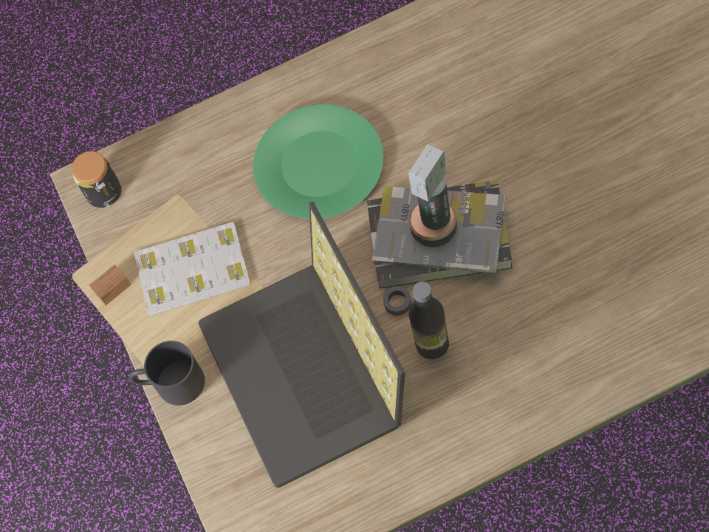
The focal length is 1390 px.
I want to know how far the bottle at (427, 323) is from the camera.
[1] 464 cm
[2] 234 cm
[2]
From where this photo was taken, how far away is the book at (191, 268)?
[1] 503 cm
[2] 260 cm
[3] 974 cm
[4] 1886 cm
[2]
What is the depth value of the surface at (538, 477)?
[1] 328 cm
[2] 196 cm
[1]
